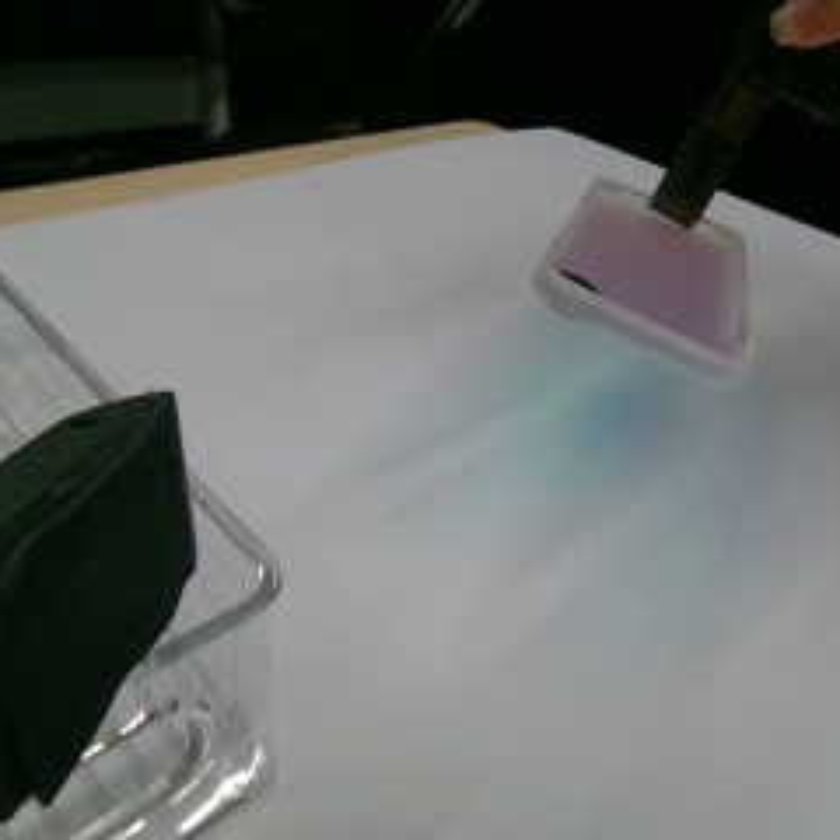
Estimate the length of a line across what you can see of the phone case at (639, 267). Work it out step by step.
Real size: about 7.8 cm
Endpoints: (563, 231), (747, 318)
Size in the image = sqrt((747 - 563)^2 + (318 - 231)^2) = 204 px
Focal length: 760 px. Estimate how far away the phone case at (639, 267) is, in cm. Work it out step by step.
Depth = focal length * real size / size in the image = 760 * 7.8 / 204 = 29.1 cm
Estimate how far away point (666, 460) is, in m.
0.329
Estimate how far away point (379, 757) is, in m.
0.204
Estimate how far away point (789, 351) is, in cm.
42.7
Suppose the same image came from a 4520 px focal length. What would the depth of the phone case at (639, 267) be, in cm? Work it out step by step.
Depth = focal length * real size / size in the image = 4520 * 7.8 / 204 = 172.8 cm
